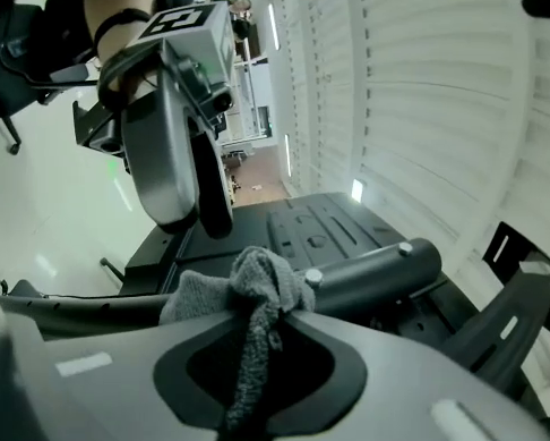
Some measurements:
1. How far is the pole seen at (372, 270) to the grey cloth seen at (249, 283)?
approx. 10.0 cm
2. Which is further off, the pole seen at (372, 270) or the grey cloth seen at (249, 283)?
the pole
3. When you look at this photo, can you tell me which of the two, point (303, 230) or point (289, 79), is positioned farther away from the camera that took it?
point (289, 79)
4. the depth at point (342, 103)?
approx. 227.2 cm
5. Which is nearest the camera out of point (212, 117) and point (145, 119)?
point (145, 119)
